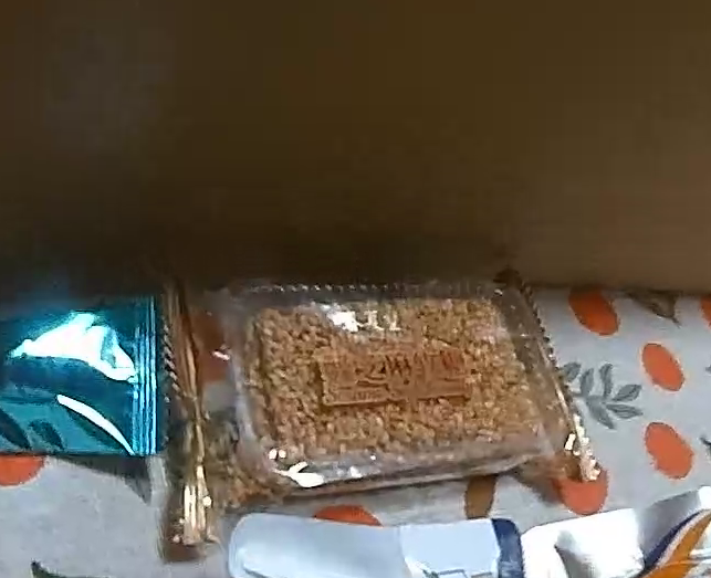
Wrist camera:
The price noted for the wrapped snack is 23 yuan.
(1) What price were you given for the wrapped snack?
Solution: 23 yuan
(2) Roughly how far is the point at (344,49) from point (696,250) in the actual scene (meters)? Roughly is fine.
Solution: About 0.16 meters, straight-line.
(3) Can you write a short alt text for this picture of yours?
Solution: Packaged items on a patterned cloth, with a plain brown surface above them.
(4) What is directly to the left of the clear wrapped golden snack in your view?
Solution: A shiny teal packet
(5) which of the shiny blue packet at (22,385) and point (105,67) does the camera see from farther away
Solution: The shiny blue packet at (22,385) is the more distant one.
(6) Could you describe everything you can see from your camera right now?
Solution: A clear wrapped snack with a golden, crumbly or grainy surface lies on a pale cloth patterned with orange ovals and grey leaves. A shiny teal packet is to its left, and a white object with a dark blue band is partly visible at the bottom edge, with another white, orange and blue item beside it. A plain brown surface fills the upper part of the view.
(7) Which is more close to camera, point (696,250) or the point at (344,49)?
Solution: I'd say the point at (344,49).
